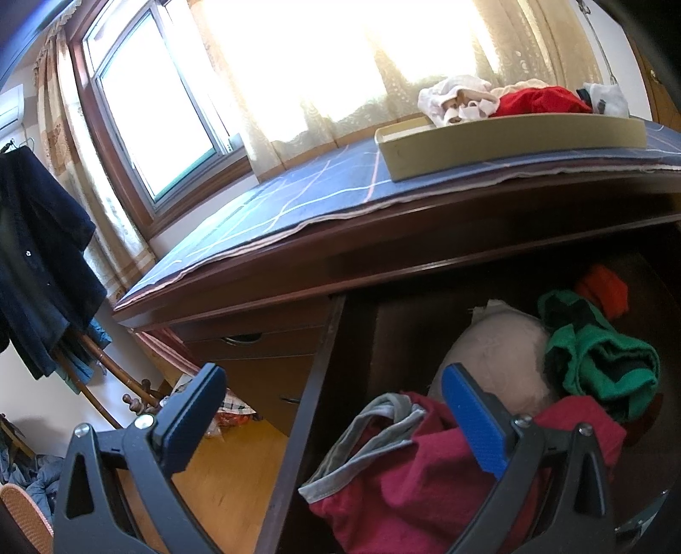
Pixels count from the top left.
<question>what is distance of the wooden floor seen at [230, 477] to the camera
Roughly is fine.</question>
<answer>About 0.73m</answer>
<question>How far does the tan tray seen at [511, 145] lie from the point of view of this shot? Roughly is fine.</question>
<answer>About 0.14m</answer>
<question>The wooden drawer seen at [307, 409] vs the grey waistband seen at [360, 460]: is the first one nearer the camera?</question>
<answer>No</answer>
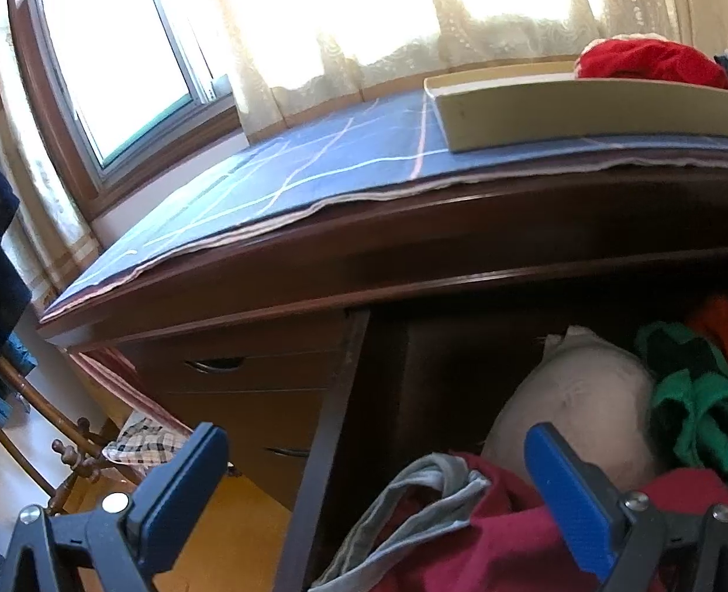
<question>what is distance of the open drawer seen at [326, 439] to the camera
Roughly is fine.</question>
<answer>About 0.15m</answer>
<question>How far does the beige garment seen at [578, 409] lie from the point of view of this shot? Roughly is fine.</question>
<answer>About 0.16m</answer>
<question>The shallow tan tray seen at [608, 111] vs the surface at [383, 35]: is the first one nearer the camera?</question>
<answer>Yes</answer>
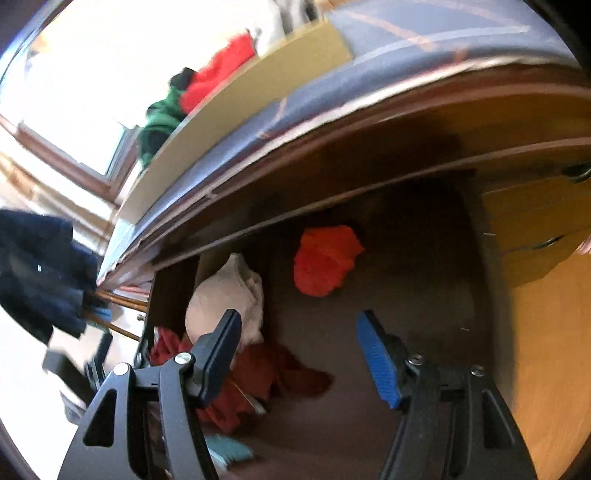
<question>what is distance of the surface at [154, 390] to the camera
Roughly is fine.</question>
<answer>About 0.06m</answer>
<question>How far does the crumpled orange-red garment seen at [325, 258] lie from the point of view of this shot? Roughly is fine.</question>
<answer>About 0.22m</answer>
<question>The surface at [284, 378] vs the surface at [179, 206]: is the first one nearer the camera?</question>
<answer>No</answer>
